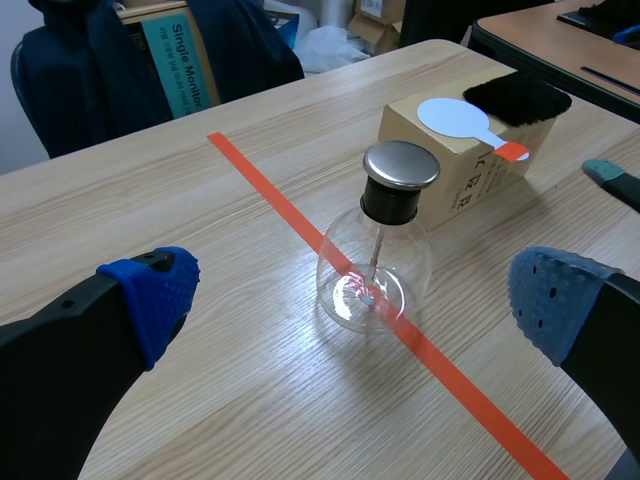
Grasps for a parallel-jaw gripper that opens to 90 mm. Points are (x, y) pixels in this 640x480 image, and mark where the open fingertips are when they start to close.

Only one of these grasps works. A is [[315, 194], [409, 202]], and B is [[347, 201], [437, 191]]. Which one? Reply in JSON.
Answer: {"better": "B", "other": "finger_hits_object"}

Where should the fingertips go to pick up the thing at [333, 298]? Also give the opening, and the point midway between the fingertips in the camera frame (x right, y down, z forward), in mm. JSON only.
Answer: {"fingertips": [[341, 182], [440, 225]], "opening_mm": 75, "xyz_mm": [45, -31, 269]}

